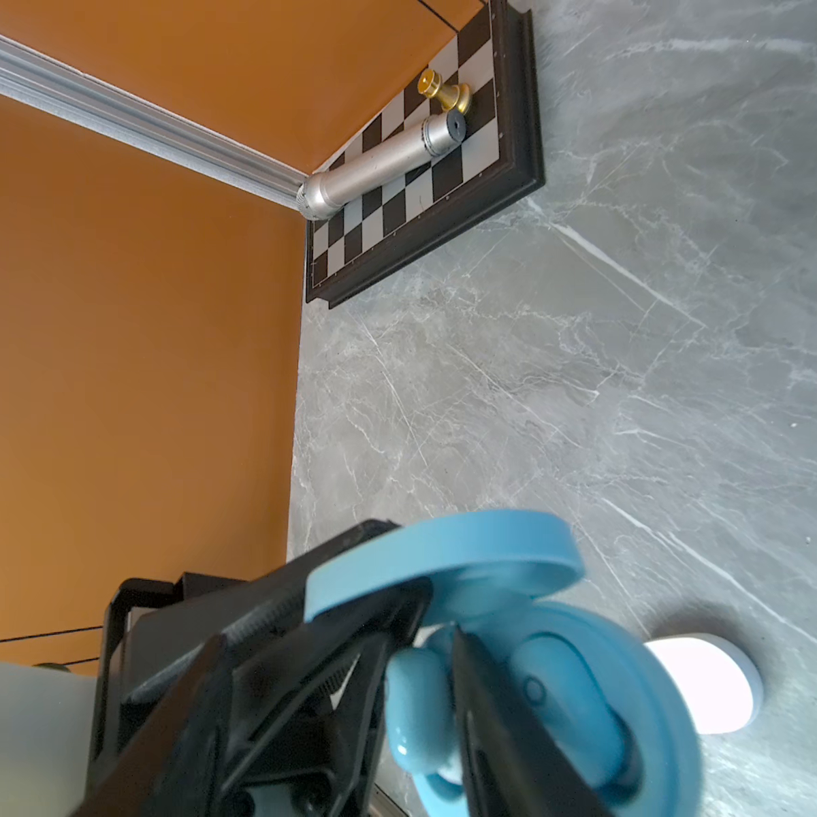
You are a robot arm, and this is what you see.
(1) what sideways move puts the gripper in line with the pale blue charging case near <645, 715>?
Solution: right 4.7 cm
